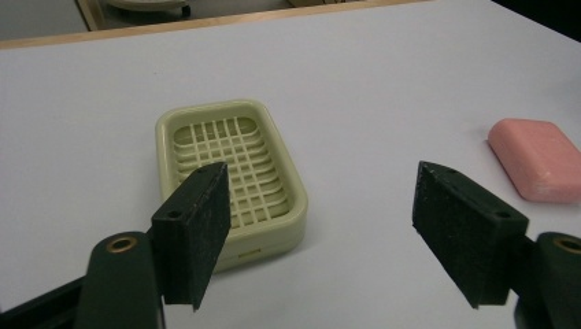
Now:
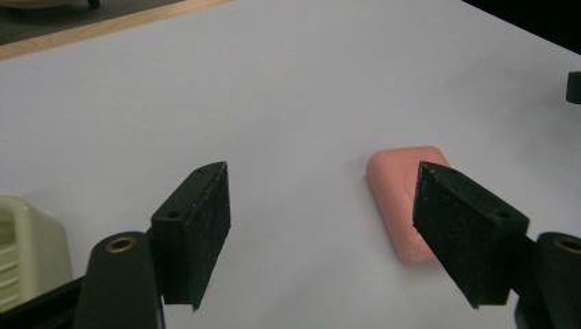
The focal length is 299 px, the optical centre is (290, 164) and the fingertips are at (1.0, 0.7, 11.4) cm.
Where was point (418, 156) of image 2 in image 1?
[539, 127]
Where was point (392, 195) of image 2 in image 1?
[521, 149]
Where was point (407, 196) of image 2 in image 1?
[534, 149]
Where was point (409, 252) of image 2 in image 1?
[536, 184]
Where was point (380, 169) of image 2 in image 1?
[507, 131]
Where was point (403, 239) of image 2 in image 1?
[531, 175]
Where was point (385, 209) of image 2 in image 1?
[512, 159]
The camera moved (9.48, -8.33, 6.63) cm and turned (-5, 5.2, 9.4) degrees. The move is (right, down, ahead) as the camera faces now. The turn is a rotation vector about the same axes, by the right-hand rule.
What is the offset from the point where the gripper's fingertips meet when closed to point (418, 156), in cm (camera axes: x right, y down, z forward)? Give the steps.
Match in image 1: (539, 127)
Lens distortion: small
With the camera's turn undone = (539, 127) rotated by (5, -5.2, -9.4) degrees = (490, 67)
Shift in y = 67 - 156 = -89 px
Pixels from centre = 67 - 164 = -97 px
Depth = (focal length × move down - pixels from centre × move ahead) / shift = (299 × (-8.33) - (-97) × 6.63) / (-89) = (-2490.67 - (-643.11)) / (-89) = -1847.56 / (-89) = 20.8 cm
Right of the camera = (x - centre x) × depth / focal length = (418 - 290) × 20.8 / 299 = 8.9 cm
Down from the camera = (y - centre y) × depth / focal length = (156 - 164) × 20.8 / 299 = -0.6 cm
From the fingertips = (right, down, depth) - fingertips = (8.9, -0.6, 20.8) - (1.0, 0.7, 11.4) = (7.9, -1.3, 9.4) cm
Would closing now pinch that exact spot? no
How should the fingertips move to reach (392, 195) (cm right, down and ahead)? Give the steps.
Match in image 1: (521, 149)
Lens distortion: small
With the camera's turn undone = (521, 149) rotated by (5, -5.2, -9.4) degrees = (476, 91)
Shift in y = 91 - 195 = -104 px
Pixels from centre = 91 - 164 = -73 px
Depth = (focal length × move down - pixels from centre × move ahead) / shift = (299 × (-8.33) - (-73) × 6.63) / (-104) = (-2490.67 - (-483.99)) / (-104) = -2006.68 / (-104) = 19.3 cm
Right of the camera = (x - centre x) × depth / focal length = (392 - 290) × 19.3 / 299 = 6.6 cm
Down from the camera = (y - centre y) × depth / focal length = (195 - 164) × 19.3 / 299 = 2.0 cm
From the fingertips = (right, down, depth) - fingertips = (6.6, 2.0, 19.3) - (1.0, 0.7, 11.4) = (5.6, 1.3, 7.9) cm
Would closing now pinch that exact spot? no
